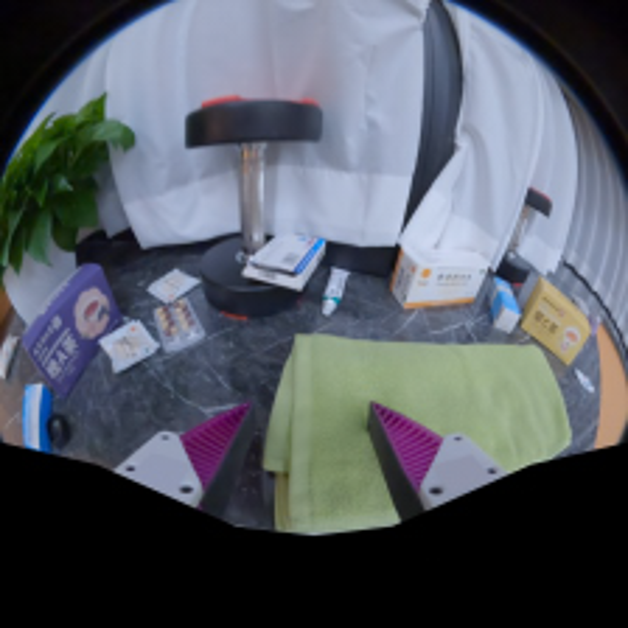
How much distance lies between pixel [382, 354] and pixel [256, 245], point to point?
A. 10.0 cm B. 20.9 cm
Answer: B. 20.9 cm
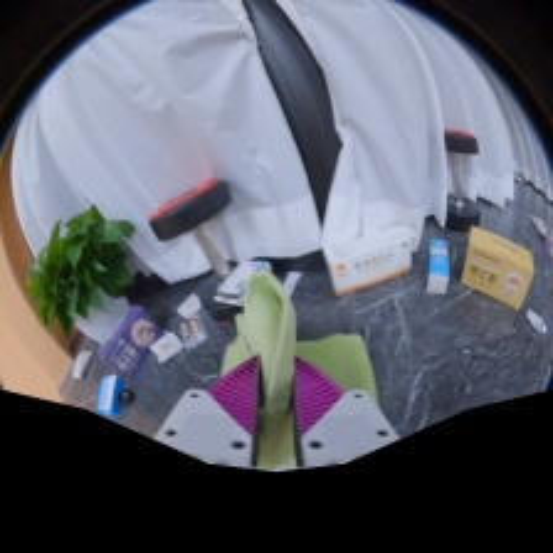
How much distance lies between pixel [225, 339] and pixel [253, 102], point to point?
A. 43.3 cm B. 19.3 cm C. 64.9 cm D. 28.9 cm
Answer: A. 43.3 cm
